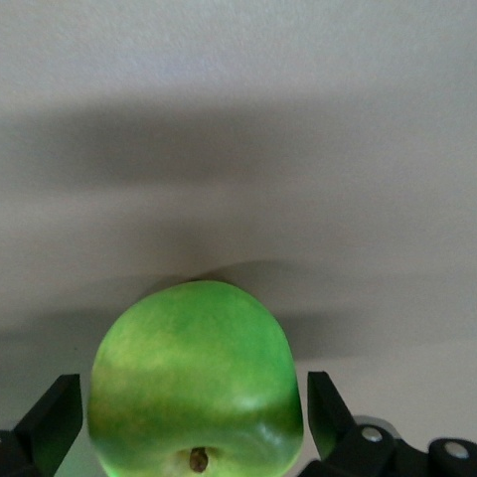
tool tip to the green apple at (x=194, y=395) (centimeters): 5.0
